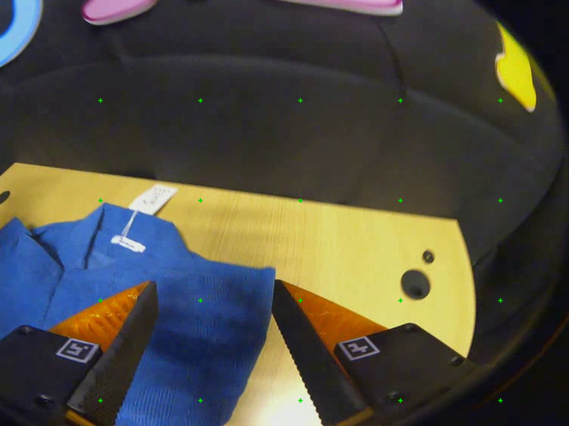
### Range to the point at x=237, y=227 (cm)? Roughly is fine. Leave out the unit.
35

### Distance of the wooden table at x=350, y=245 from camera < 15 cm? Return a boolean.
False

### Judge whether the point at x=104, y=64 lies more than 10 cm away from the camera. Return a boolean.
True

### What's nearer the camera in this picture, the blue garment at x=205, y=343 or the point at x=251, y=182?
blue garment at x=205, y=343

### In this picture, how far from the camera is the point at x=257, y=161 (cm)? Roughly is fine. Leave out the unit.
37

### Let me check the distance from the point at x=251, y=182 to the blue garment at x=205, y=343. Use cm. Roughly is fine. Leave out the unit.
29

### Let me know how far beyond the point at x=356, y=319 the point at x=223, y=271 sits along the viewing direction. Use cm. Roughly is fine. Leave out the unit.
17

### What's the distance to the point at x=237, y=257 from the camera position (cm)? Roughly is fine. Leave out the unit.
31

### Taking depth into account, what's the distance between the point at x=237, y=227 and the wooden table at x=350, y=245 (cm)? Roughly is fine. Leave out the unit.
17

